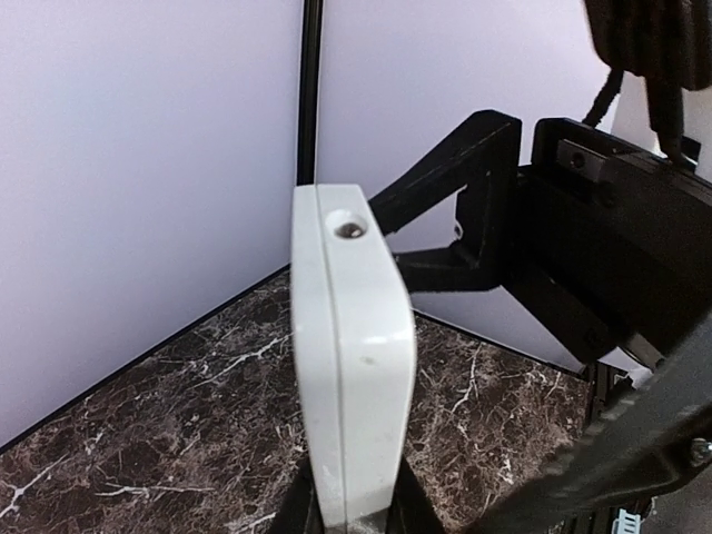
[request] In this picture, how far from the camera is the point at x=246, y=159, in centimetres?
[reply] In this image, the depth of the point at x=246, y=159 is roughly 72.6 centimeters.
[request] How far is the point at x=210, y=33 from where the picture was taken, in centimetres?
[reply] The point at x=210, y=33 lies at roughly 53.8 centimeters from the camera.
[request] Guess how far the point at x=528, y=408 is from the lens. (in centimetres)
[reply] The point at x=528, y=408 appears at a camera distance of 56.1 centimeters.
